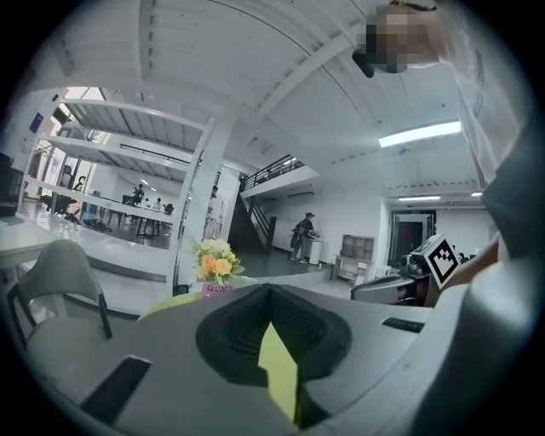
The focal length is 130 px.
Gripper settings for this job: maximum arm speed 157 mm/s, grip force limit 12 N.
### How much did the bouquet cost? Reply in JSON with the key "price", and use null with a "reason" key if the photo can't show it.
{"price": null, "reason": "The photo does not show what the bouquet cost."}

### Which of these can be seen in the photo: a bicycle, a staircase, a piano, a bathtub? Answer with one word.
Staircase

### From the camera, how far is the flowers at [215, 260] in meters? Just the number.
0.30

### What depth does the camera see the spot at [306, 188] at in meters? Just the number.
4.78

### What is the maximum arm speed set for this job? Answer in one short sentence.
The maximum arm speed is 157 mm/s.

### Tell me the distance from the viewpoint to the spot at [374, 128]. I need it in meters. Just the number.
1.51

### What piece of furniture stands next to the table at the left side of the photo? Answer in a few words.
A grey chair

